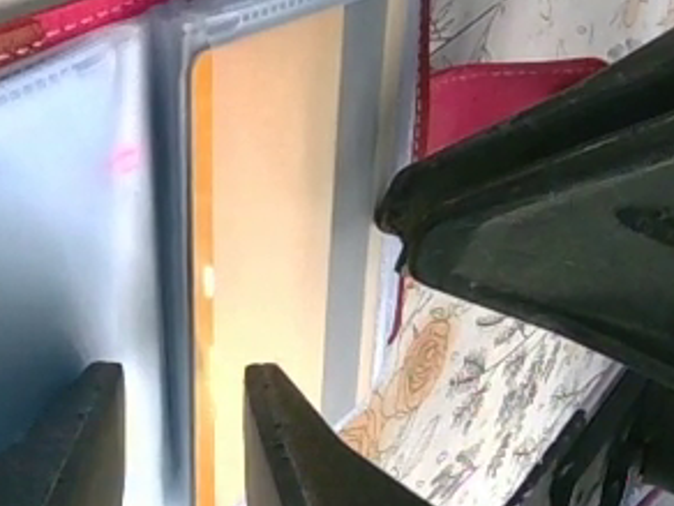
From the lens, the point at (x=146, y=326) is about 15.2 centimeters away.
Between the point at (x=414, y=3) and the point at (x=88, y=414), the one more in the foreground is the point at (x=88, y=414).
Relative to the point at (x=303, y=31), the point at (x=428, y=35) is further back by 6.1 centimeters.
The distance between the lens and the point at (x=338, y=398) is 20.6 centimeters.
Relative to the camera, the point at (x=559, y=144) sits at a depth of 18.0 centimeters.
